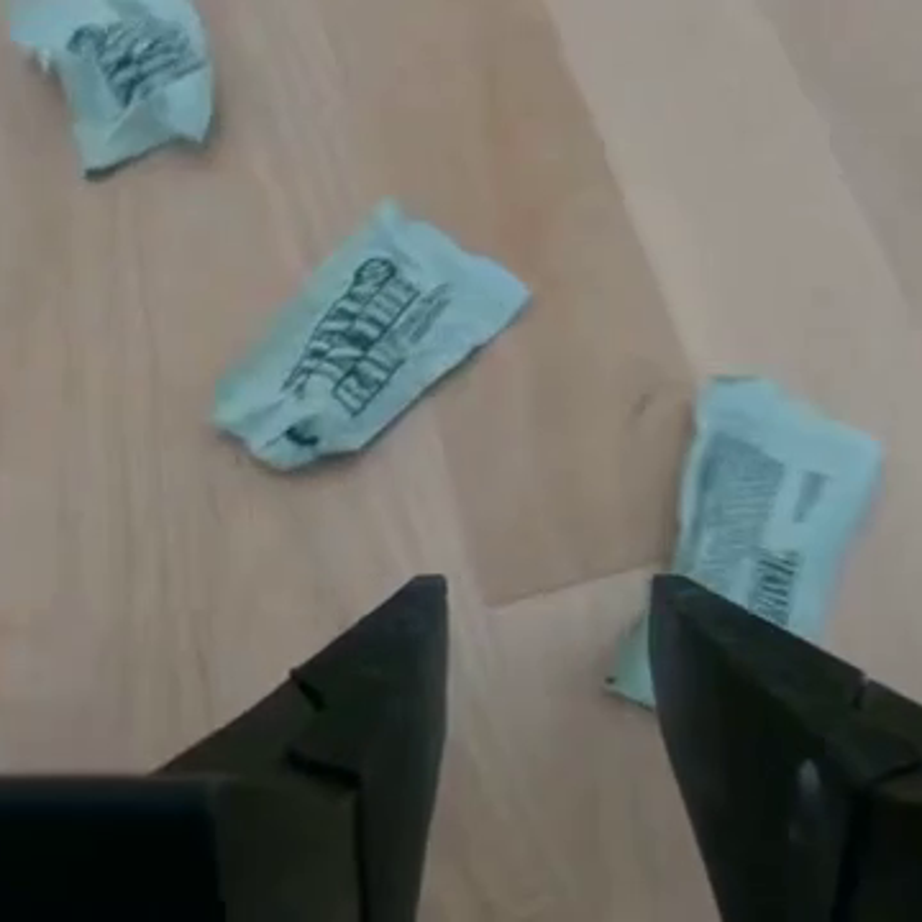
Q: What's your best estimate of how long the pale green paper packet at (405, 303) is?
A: about 5 centimetres
